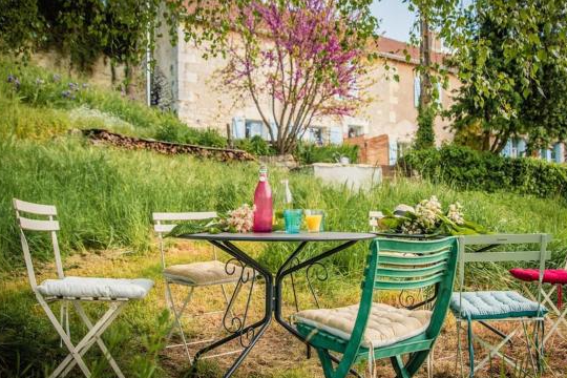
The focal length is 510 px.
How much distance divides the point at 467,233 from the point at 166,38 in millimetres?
15276

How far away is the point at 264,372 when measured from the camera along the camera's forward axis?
3.18 meters

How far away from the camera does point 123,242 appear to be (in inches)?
239

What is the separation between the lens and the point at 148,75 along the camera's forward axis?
16707 millimetres

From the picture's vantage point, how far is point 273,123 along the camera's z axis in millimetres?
16991

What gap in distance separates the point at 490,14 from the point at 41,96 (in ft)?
33.5

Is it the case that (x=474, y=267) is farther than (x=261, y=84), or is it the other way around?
(x=261, y=84)

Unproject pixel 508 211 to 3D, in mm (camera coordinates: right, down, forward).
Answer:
(3651, 366, 8189)

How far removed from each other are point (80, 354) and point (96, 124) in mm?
8649

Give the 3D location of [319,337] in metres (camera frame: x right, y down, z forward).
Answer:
(0.16, 0.65, 2.21)

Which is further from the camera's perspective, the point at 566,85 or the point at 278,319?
the point at 566,85

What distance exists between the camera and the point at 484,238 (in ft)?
9.57

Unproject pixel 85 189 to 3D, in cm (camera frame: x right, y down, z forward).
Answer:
(-256, 1, 659)

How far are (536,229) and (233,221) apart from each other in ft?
17.5

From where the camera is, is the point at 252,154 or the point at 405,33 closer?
the point at 405,33

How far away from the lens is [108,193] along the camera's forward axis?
6.65 m

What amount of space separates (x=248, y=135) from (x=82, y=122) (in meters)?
7.38

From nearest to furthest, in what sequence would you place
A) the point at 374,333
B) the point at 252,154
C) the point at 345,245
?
1. the point at 374,333
2. the point at 345,245
3. the point at 252,154

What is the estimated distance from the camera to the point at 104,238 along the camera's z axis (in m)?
5.99

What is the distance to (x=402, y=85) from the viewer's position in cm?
2074

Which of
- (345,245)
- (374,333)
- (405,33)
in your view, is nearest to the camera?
(374,333)

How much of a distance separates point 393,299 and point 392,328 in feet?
9.19

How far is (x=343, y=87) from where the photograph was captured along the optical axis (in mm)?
13214
